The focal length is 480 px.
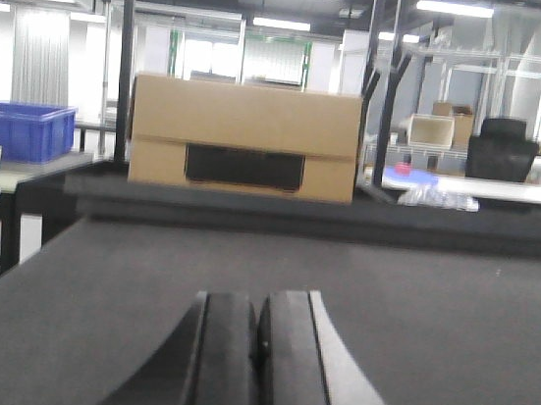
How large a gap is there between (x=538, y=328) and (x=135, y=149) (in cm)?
72.3

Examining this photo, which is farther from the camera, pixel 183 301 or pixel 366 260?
pixel 366 260

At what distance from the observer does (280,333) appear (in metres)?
0.10

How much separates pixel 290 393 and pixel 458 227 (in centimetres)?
99.6

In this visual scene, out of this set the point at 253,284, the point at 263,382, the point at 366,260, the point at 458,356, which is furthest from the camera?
the point at 366,260

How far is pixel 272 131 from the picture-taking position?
0.93 m

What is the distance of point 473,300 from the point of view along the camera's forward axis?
0.72m

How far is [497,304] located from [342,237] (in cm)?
32.8

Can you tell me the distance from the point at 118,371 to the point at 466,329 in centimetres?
41.5

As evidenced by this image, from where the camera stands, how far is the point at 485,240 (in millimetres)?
1009

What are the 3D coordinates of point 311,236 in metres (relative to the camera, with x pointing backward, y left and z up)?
(-0.964, -0.081, -0.068)

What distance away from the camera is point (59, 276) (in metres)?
0.65

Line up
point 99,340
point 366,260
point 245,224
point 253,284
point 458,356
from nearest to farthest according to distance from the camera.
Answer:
1. point 99,340
2. point 458,356
3. point 253,284
4. point 366,260
5. point 245,224

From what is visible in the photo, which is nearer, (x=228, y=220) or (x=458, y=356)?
(x=458, y=356)

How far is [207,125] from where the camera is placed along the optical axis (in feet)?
3.01

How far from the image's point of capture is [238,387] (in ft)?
0.26

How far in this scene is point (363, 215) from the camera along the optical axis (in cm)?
97.3

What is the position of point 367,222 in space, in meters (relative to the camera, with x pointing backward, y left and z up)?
(-0.984, -0.194, -0.039)

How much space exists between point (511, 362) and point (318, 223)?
0.48m

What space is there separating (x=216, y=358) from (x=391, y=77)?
178.6 centimetres

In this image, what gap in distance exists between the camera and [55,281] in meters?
0.63

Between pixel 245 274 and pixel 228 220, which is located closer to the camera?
pixel 245 274

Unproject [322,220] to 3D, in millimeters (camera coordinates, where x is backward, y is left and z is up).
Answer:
(-968, -103, -35)
